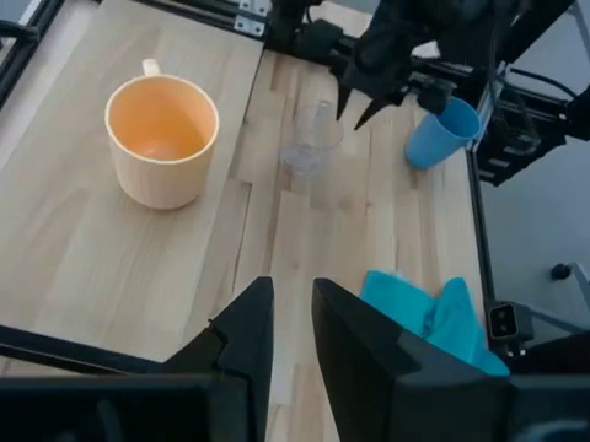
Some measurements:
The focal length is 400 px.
**Question:** Can you estimate how wide the blue cup actually is?
A: 57.5 cm
B: 13.9 cm
C: 28.3 cm
D: 6.8 cm
**Answer:** D

**Question:** Which object has the greater depth, the cloth at [439, 318] or the orange mug?
A: the cloth
B: the orange mug
**Answer:** A

